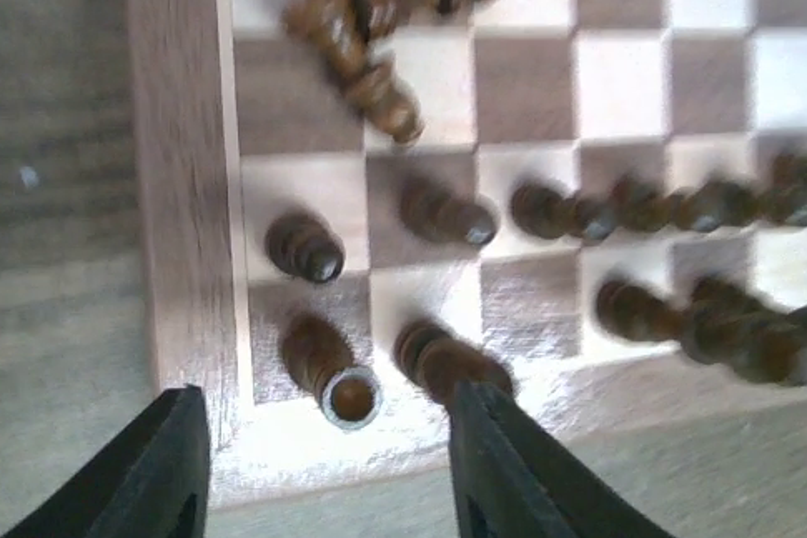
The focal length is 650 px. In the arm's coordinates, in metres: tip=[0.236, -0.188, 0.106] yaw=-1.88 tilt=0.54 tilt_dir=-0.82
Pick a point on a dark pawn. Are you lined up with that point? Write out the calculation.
Dark pawn: at (441, 217)
Spot straight below the gripper: (256, 339)
Error right in the picture ≈ 0.040 m
Error up in the picture ≈ 0.029 m
Picture right, in the arm's axes = (cos(yaw), sin(yaw)) = (cos(-1.88), sin(-1.88)) = (-0.304, -0.953)
Picture up, in the arm's axes = (-sin(yaw), cos(yaw)) = (0.953, -0.304)
Move = error right * picture right + error up * picture up = 0.040 * (-0.304, -0.953) + 0.029 * (0.953, -0.304) = (0.015, -0.047) m
Target = tip + move = (0.236, -0.188) + (0.015, -0.047) = (0.251, -0.235) m
Distance to move = sqrt(0.015^2 + (-0.047)^2) = 0.049 m
Lined up (within 0.02 m)? 0.049 >= 0.02, so no
